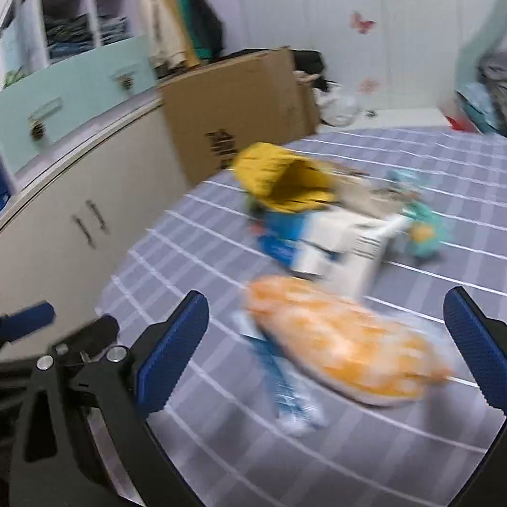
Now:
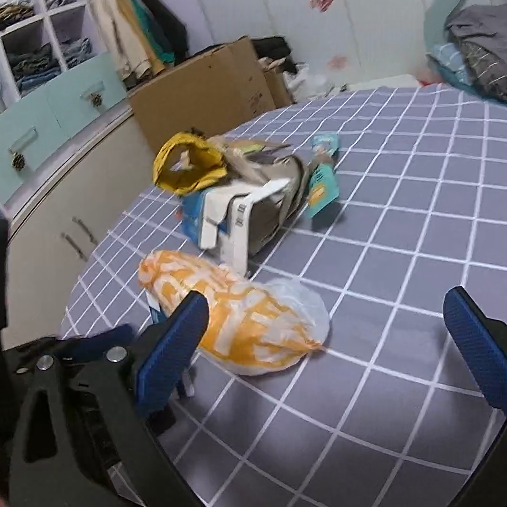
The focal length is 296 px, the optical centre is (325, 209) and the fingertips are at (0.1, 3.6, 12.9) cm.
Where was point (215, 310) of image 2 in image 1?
[362, 343]
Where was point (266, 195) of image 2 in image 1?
[396, 232]
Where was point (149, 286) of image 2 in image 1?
[263, 315]
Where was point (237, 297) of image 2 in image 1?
[385, 333]
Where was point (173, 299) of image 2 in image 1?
[306, 330]
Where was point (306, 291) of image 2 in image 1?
[430, 326]
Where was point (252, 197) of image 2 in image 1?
[381, 232]
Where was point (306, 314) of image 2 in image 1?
[438, 347]
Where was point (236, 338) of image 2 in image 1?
[388, 371]
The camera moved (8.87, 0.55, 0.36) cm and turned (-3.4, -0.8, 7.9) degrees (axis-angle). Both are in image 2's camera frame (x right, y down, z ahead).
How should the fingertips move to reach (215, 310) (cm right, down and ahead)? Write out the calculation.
Same point in image 1: (362, 343)
Lens distortion: too large to triangulate
Depth: about 14.2 cm
Right of the camera: about -5.8 cm
Down from the camera: about 5.3 cm
Offset = (right, down, depth) - fingertips = (-5.8, 5.3, 14.2) - (0.1, 3.6, 12.9) = (-5.9, 1.7, 1.3) cm
Is that point where the fingertips would close? no
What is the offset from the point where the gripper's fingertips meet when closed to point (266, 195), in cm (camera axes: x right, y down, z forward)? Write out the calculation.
Same point in image 1: (396, 232)
Lens distortion: small
With the camera's turn undone = (396, 232) rotated by (3.4, 0.8, -7.9) degrees = (402, 204)
Shift in x = 402 - 266 = 136 px
Pixels from centre = 402 - 325 = 77 px
Depth = (focal length * move right - pixels from centre * move ahead) / shift = (296 * 8.87 - 77 * 0.36) / 136 = (2625.52 - 27.72) / 136 = 2597.8 / 136 = 19.1 cm
Right of the camera = (x - centre x) * depth / focal length = (266 - 325) * 19.1 / 296 = -3.8 cm
Down from the camera = (y - centre y) * depth / focal length = (195 - 209) * 19.1 / 296 = -0.9 cm
Offset = (right, down, depth) - fingertips = (-3.8, -0.9, 19.1) - (0.1, 3.6, 12.9) = (-3.9, -4.5, 6.2) cm
Is that point where the fingertips would close? no
